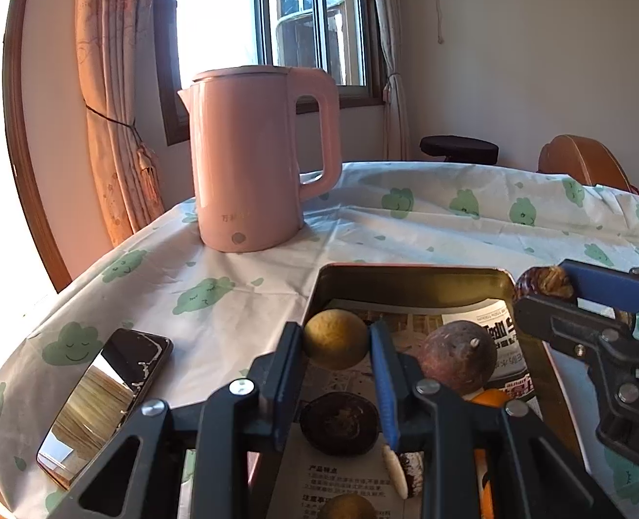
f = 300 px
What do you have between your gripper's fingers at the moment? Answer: Apparently a round, yellowish-brown item.
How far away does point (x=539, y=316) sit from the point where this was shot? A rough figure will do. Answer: Depth: 9cm.
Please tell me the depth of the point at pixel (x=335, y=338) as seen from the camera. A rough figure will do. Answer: I'd estimate 11cm.
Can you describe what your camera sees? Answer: A table with a cloud-patterned cloth holds a pink kettle, a shiny phone-like object and a newspaper-lined tray of roundish items, with curtains and a window behind and dark gripper parts in the foreground.
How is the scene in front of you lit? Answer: Bright daylight comes in from the window and the left side, leaving those areas washed out while the rest of the room is clear.
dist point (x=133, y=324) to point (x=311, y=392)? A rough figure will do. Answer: They're about 19cm apart.
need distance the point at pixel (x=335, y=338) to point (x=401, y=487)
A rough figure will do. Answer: Roughly 8cm.
